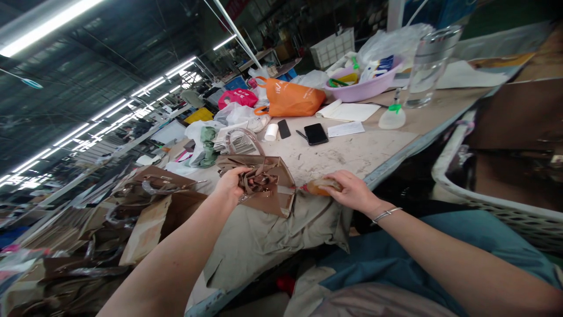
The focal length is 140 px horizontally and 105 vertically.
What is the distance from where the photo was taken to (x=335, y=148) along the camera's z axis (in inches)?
19.53

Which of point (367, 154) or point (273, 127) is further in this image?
point (273, 127)

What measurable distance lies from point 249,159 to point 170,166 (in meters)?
0.909

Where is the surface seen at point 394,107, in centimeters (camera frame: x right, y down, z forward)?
(33.7, -21.1, 39.3)

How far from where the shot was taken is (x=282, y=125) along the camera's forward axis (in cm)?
77.6

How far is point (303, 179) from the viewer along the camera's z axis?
470mm

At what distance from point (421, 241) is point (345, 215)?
0.493 feet

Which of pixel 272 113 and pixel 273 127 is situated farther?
pixel 272 113

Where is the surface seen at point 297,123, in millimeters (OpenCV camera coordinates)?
(106, -270, 717)

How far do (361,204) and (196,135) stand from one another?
81.0cm

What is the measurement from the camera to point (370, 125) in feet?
1.609

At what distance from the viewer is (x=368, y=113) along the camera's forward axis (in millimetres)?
532

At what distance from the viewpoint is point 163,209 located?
0.503 metres

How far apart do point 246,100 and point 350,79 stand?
0.784 m

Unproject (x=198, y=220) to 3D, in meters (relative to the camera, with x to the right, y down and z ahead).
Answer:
(-0.139, 0.135, 0.240)

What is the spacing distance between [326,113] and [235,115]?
48.8 centimetres

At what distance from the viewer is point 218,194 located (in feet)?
0.918

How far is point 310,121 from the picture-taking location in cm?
67.8

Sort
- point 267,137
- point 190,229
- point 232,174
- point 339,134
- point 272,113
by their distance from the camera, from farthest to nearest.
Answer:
point 272,113 → point 267,137 → point 339,134 → point 232,174 → point 190,229

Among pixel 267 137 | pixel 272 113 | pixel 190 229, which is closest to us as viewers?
pixel 190 229

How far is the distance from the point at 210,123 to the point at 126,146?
241.92 inches

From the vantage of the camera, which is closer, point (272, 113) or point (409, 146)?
point (409, 146)

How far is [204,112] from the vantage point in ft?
12.170
